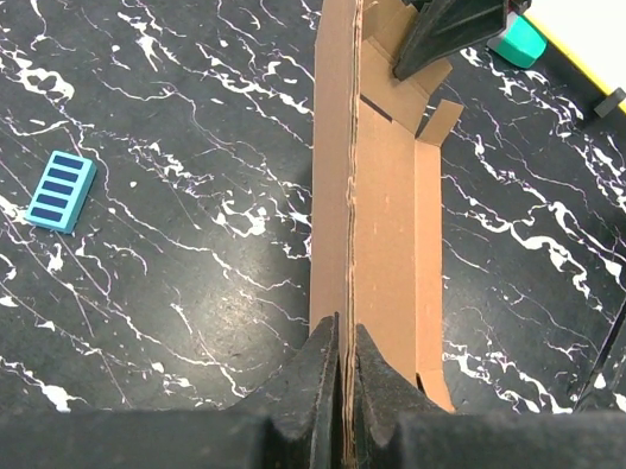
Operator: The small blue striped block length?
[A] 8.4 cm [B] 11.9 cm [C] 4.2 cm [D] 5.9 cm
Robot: [D] 5.9 cm
